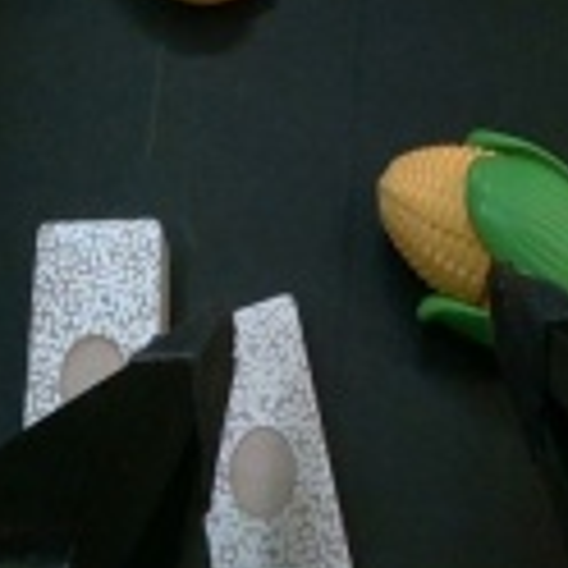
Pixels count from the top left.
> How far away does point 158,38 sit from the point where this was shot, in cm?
22.1
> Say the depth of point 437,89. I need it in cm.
21.8
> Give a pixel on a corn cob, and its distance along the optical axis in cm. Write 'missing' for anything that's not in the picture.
519,231, 17.7 cm
